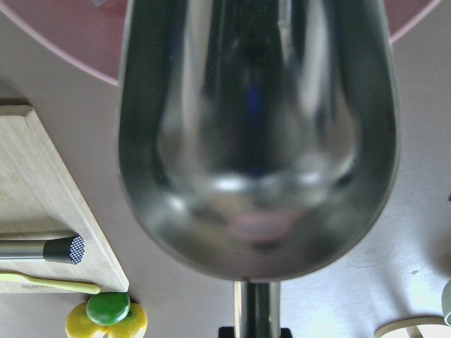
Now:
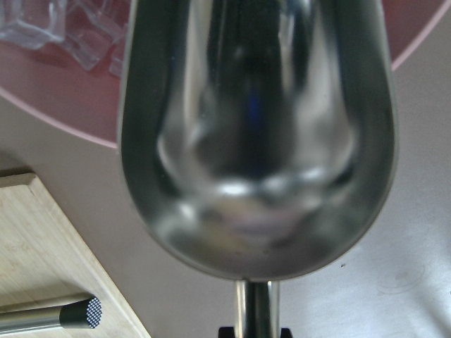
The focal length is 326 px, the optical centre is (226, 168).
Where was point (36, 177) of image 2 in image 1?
[33, 110]
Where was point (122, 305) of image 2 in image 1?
[105, 247]
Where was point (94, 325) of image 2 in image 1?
[76, 261]
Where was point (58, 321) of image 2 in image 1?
[41, 254]
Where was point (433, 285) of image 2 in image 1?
[397, 263]
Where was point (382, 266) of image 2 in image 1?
hidden
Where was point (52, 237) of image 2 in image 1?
[43, 172]
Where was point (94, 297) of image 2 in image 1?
[78, 236]
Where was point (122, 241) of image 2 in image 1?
[111, 185]
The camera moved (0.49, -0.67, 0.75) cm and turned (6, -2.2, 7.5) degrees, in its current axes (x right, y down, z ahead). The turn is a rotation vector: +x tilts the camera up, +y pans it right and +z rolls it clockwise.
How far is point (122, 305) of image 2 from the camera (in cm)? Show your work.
Same point in image 1: (105, 247)
Lens distortion: small
Without the rotation = (105, 247) rotated by (-6, 2.2, -7.5) degrees = (129, 298)
Parallax in x = 129 - 122 = 7 px, too small to triangulate
Estimated depth ≈ 39.7 cm
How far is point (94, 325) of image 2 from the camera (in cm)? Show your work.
Same point in image 1: (76, 261)
Lens distortion: small
Without the rotation = (76, 261) rotated by (-6, 2.2, -7.5) degrees = (101, 316)
Parallax in y = 316 - 325 = -9 px, too small to triangulate
Estimated depth ≈ 35.8 cm
